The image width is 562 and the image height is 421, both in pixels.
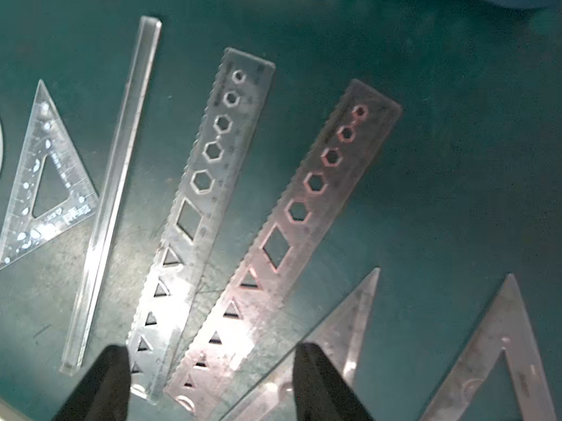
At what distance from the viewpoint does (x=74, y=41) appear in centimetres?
20.8

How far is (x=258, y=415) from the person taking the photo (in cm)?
23.8

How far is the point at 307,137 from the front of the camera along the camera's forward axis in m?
0.227

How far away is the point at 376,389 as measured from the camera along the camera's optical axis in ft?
0.794

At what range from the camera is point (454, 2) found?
8.96 inches

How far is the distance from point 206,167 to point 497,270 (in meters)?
0.170

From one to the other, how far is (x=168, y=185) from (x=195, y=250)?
4.2cm

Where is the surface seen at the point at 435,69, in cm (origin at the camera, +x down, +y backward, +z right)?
(-7.7, -23.0, 8.6)

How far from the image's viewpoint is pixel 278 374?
0.237 m

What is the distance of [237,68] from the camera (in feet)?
0.721

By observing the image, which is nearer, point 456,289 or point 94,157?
point 94,157

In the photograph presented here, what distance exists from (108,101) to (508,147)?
236mm

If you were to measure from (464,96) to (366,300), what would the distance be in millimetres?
122

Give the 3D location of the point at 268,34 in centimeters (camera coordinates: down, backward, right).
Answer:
(-10.1, -22.0, -0.8)

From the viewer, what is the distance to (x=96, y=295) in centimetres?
22.4

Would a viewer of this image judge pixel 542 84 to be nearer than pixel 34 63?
No
